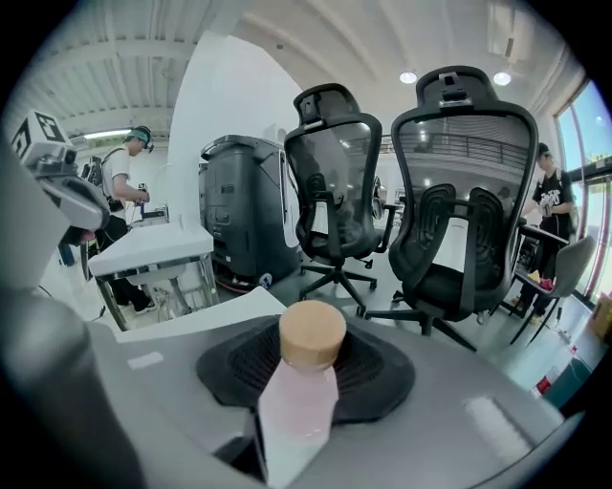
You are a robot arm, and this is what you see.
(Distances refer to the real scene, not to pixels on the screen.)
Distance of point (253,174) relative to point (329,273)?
Looks like 81.7 centimeters.
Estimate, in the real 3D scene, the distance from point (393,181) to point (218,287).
Roughly 513.1 centimeters in a straight line.
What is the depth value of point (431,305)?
Depth: 38.9 centimeters.
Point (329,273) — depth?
Roughly 100.1 centimeters.
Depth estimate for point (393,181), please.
Its depth is about 397.5 centimeters.
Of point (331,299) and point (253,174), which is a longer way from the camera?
Point (331,299) is more distant.
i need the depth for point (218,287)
Its depth is about 95.8 centimeters.
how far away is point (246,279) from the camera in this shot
Its depth is about 92.9 centimeters.
